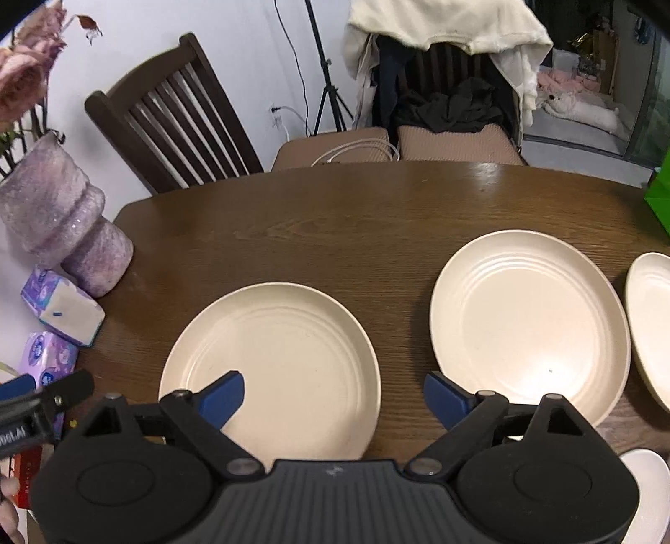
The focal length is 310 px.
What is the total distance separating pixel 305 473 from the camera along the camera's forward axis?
0.179 ft

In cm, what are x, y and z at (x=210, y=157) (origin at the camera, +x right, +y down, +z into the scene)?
(-35.4, -41.0, 76.4)

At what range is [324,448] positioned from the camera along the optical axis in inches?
9.10

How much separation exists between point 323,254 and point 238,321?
0.117 metres

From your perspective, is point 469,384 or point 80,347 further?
point 80,347

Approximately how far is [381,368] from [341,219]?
187 millimetres

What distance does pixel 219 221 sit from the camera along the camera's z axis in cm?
40.9

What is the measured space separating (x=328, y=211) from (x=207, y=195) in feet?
0.720

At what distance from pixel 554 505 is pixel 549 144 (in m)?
2.342

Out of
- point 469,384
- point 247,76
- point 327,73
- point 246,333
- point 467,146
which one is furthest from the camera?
point 327,73

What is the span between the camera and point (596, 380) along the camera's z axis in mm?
203

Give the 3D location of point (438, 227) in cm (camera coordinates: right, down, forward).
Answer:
(11.6, -8.4, 33.0)

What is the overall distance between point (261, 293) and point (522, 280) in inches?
10.16

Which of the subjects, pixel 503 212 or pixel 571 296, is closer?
pixel 571 296

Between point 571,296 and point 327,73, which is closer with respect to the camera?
point 571,296

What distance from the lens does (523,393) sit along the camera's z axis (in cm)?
22.2

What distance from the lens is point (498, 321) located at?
0.256 metres

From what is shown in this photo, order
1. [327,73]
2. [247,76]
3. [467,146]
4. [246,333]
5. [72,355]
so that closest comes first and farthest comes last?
[246,333], [72,355], [467,146], [247,76], [327,73]

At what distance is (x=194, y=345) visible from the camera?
28.7 centimetres

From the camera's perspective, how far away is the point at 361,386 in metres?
0.248

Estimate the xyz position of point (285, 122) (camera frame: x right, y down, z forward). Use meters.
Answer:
(-0.235, -0.846, 1.278)

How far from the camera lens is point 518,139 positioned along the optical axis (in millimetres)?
937

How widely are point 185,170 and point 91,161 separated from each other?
274mm
